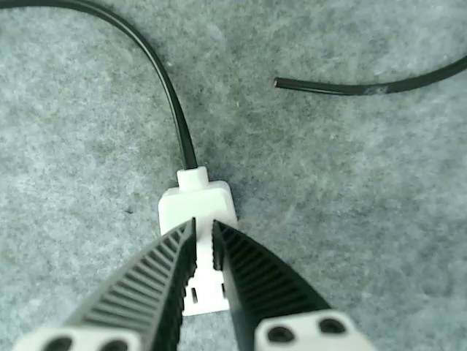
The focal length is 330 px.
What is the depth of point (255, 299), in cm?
8.3
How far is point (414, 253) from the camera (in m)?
0.130
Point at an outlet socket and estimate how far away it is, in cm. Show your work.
Location: (198, 202)
Edge pixels: (190, 170), (212, 311)
Size in pixels = √((212 − 190)² + (311 − 170)²) = 143 px
Physical size ≈ 5.5 cm
Depth = focal length × physical size ÷ size in pixels = 330 × 5.5 ÷ 143 = 12.7 cm
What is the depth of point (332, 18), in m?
0.113
